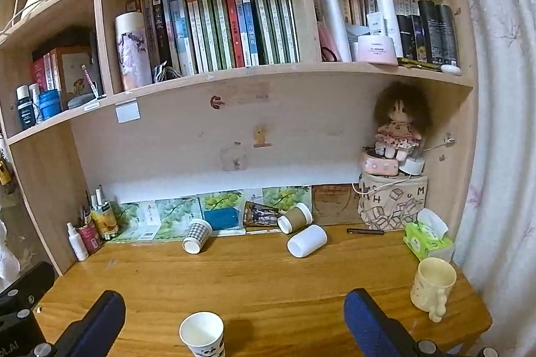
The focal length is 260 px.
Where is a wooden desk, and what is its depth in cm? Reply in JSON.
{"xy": [274, 277], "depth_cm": 60.3}
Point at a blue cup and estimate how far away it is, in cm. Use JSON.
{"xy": [224, 218], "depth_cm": 82.1}
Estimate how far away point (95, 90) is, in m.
0.611
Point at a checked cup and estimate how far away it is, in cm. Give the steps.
Location: (196, 235)
Endpoints: (188, 253), (205, 220)
Span in pixels = √((205 - 188)² + (253 - 220)²) = 37 px
True span ≈ 10.5 cm
Depth = focal length × true span / span in pixels = 260 × 10.5 / 37 = 73.8 cm
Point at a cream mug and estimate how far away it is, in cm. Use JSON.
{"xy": [433, 287], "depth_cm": 38.0}
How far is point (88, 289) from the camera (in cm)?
63.5
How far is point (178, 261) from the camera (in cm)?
71.0
